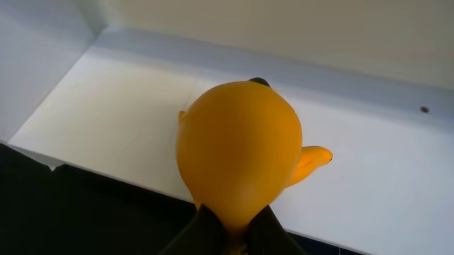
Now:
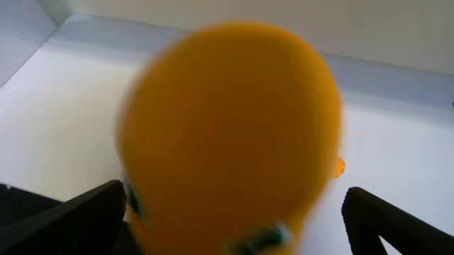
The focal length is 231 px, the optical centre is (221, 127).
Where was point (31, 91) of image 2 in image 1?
[79, 89]
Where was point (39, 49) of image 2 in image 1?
[83, 55]
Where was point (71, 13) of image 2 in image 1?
[106, 25]
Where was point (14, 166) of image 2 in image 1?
[72, 147]
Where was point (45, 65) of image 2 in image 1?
[88, 68]
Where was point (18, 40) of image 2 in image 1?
[68, 48]
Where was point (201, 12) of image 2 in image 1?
[217, 27]
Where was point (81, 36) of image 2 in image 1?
[116, 44]
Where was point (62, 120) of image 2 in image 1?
[105, 112]
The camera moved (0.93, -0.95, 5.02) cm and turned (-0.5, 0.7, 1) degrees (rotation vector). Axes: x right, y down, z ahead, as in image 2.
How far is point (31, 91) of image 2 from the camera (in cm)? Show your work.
Match in image 1: (79, 89)
Lens distortion: small
Without the rotation = (79, 89) rotated by (0.5, -0.7, -1) degrees = (74, 89)
Parallax in x = 74 - 31 = 43 px
Pixels from centre = 74 - 221 = -147 px
Depth = (focal length * move right - pixels from centre * move ahead) / parallax = (231 * 0.93 - (-147) * 5.02) / 43 = (214.83 - (-737.94)) / 43 = 952.77 / 43 = 22.2 cm
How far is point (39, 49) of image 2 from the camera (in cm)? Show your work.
Match in image 1: (83, 55)
Lens distortion: small
Without the rotation = (83, 55) rotated by (0.5, -0.7, -1) degrees = (77, 55)
Parallax in x = 77 - 39 = 38 px
Pixels from centre = 77 - 221 = -144 px
Depth = (focal length * move right - pixels from centre * move ahead) / parallax = (231 * 0.93 - (-144) * 5.02) / 38 = (214.83 - (-722.88)) / 38 = 937.71 / 38 = 24.7 cm
